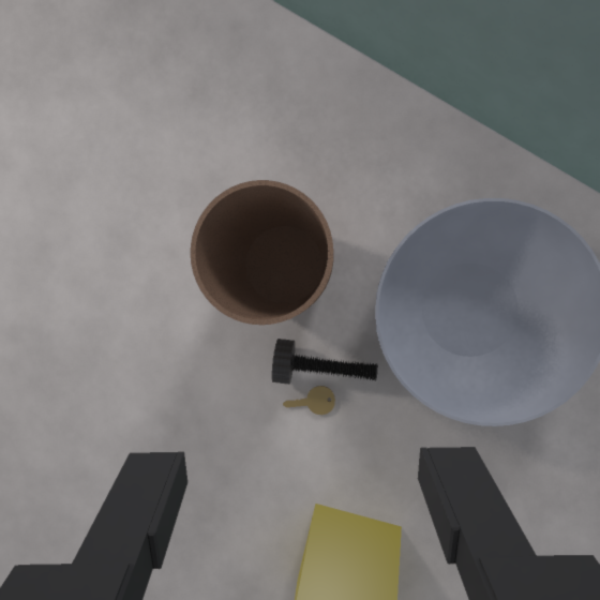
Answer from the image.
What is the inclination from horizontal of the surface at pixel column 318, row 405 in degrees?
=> 0
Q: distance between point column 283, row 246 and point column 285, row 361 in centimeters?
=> 10.4
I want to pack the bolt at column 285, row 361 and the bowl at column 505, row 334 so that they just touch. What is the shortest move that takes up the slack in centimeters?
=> 1.6
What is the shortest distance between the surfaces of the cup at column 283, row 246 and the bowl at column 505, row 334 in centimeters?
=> 3.8
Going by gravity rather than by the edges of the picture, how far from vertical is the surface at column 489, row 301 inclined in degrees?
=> 90
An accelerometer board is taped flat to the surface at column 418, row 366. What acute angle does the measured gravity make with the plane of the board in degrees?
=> 48
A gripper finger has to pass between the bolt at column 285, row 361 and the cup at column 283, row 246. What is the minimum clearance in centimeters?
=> 2.5
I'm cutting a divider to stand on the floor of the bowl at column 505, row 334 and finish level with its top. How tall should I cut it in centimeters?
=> 5.8
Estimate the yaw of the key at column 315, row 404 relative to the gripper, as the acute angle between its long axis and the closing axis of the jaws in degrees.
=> 25
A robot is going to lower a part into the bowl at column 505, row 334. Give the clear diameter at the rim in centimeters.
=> 16.7
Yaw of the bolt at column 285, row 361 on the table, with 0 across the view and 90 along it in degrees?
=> 6
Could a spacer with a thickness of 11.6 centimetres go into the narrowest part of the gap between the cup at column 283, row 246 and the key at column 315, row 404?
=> No
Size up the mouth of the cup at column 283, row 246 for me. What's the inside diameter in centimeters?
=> 8.6
